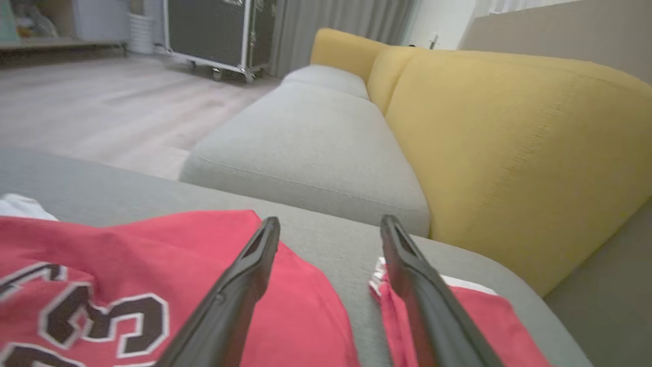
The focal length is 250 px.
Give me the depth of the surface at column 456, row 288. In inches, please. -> 9.8 inches, roughly.
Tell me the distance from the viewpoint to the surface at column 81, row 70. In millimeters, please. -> It's roughly 1700 millimeters from the lens.
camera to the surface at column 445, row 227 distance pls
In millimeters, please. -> 545 millimeters from the camera.
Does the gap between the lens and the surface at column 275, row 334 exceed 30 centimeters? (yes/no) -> No.
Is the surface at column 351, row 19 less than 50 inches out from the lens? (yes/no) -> No.
